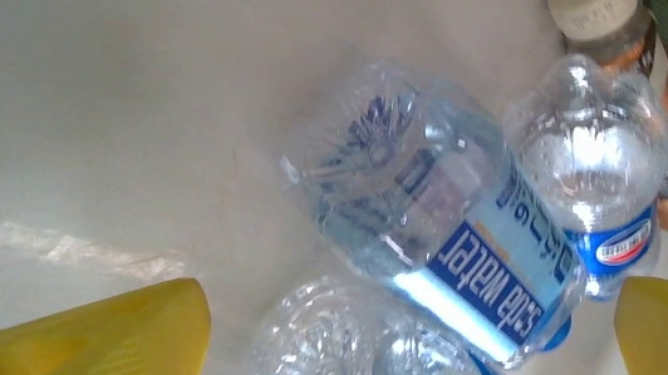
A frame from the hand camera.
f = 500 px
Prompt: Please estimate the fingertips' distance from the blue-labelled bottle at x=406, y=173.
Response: Distance is 1.5 in.

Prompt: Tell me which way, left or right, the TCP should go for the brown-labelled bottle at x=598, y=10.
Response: It's right for the brown-labelled bottle at x=598, y=10.

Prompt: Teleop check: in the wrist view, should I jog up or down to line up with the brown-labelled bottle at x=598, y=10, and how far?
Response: Jog 1.1 in up.

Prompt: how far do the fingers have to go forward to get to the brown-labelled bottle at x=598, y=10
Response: I'd say 4.7 in.

